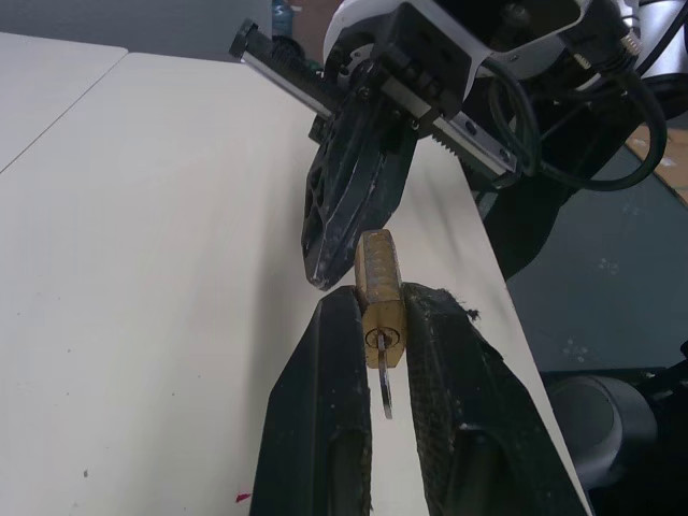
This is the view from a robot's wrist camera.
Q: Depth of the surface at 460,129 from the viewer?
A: 154 mm
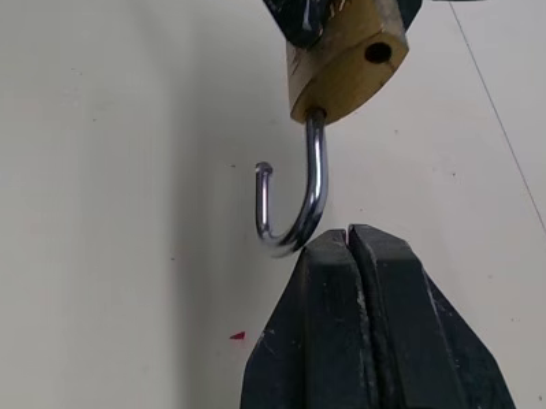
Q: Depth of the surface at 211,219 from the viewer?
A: 231 mm
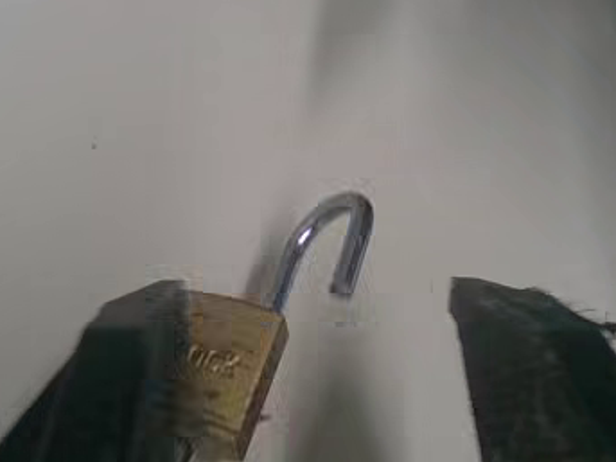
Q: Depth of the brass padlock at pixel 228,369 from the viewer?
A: 107 mm
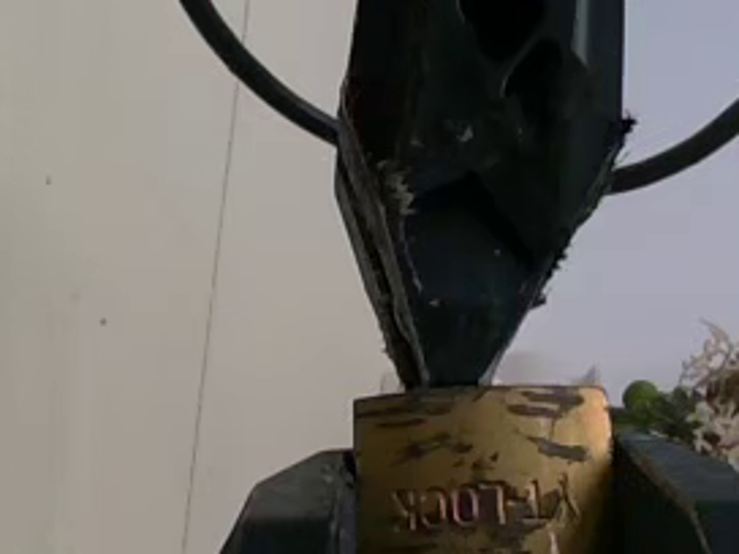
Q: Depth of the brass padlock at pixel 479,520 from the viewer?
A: 92 mm
